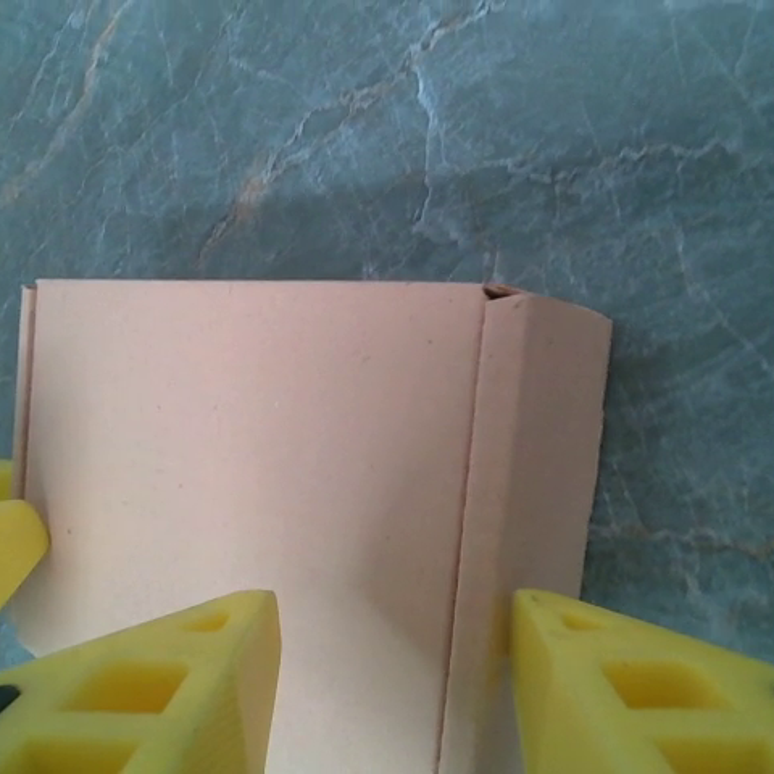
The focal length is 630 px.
1. How big is the sideways gap from the hand to the box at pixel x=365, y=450, and which way?
Left: 0.2 in
2. In the image, to point at the box, up or down for the end effector?
(1) down
(2) up
(2) up
3. Camera-to-box range?
(1) 8.1 in
(2) 4.1 in
(3) 15.8 in
(2) 4.1 in
